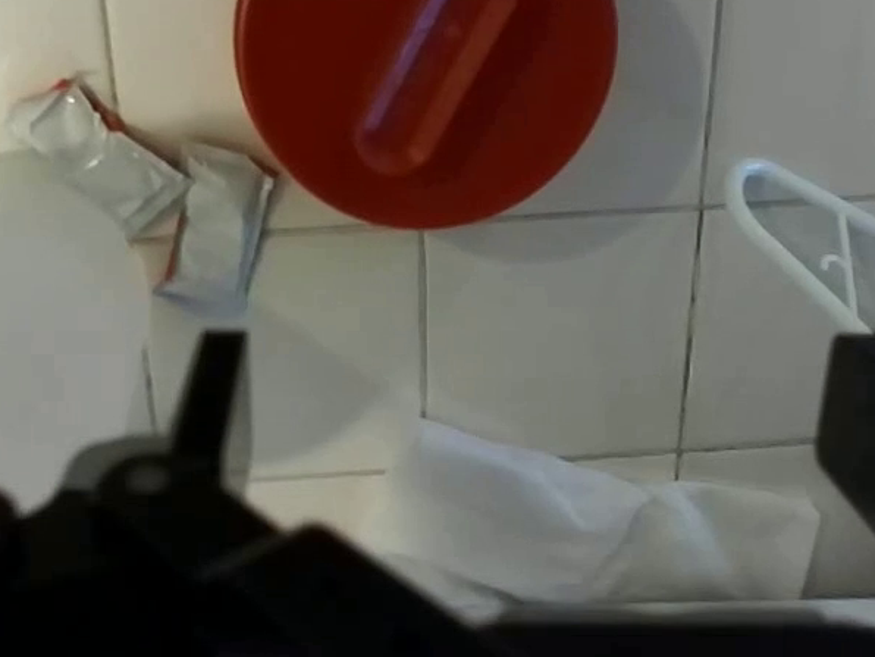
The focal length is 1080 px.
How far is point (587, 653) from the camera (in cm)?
9.1
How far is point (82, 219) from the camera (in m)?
0.385
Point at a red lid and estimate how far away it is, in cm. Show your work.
Location: (425, 33)
Edges: (235, 34), (615, 34)
Size in the image = 615 - 235 = 380 px
Actual size: about 11.6 cm
Depth = focal length * actual size / size in the image = 1080 * 11.6 / 380 = 33.0 cm
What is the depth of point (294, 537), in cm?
9.8
